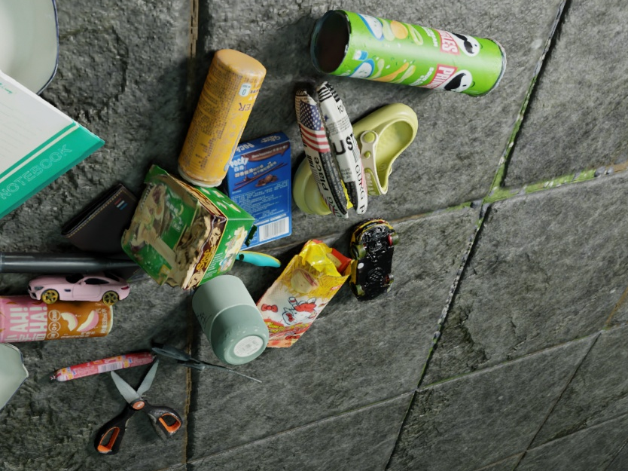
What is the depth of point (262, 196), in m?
0.869
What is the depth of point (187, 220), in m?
0.771
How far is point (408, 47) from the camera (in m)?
0.763
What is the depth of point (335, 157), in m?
0.779
